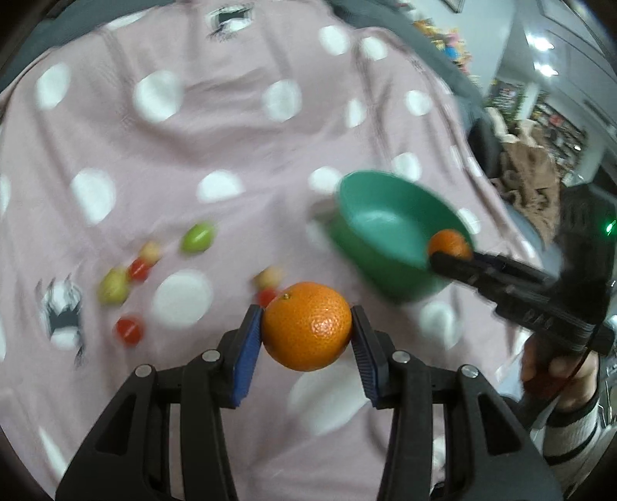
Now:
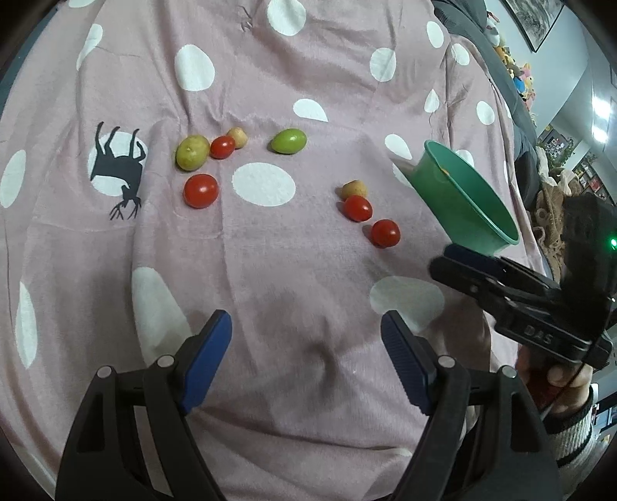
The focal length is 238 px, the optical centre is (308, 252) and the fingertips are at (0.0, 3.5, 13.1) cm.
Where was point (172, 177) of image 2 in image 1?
[105, 319]
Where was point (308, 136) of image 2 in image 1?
[218, 222]
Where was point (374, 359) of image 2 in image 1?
[299, 459]
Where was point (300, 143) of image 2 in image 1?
[208, 238]
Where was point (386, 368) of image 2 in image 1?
[313, 462]
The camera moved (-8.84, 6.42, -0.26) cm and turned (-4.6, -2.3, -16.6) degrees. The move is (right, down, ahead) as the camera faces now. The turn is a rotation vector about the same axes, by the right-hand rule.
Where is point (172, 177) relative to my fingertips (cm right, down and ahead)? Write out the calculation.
Match in image 1: (105, 319)
Lens distortion: too large to triangulate
Estimated depth: about 18.9 cm
Right of the camera: about -12.7 cm
Down from the camera: about -7.1 cm
Offset = (right, down, depth) - fingertips = (-12.7, -7.1, 18.9) - (0.0, 3.5, 13.1) = (-12.7, -10.6, 5.8) cm
If I closed now, would that point be between the fingertips? no
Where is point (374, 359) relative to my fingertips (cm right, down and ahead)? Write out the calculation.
Match in image 1: (299, 459)
Lens distortion: too large to triangulate
Estimated depth: about 13.8 cm
Right of the camera: about 4.3 cm
Down from the camera: about 6.9 cm
Offset = (right, down, depth) - fingertips = (4.3, 6.9, 13.8) - (0.0, 3.5, 13.1) = (4.3, 3.4, 0.7) cm
If I closed now, would that point be between the fingertips? no
